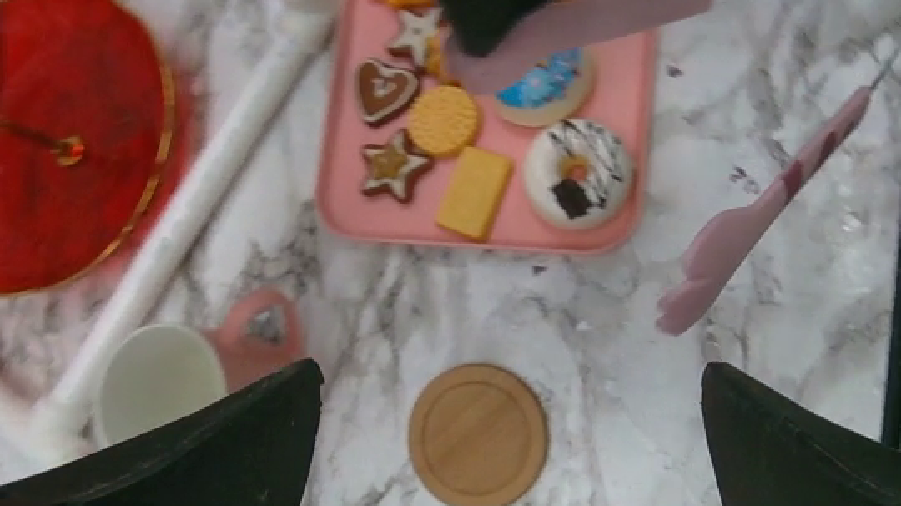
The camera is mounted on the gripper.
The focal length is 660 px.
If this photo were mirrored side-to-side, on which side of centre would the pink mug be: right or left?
right
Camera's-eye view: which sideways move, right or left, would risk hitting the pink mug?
left
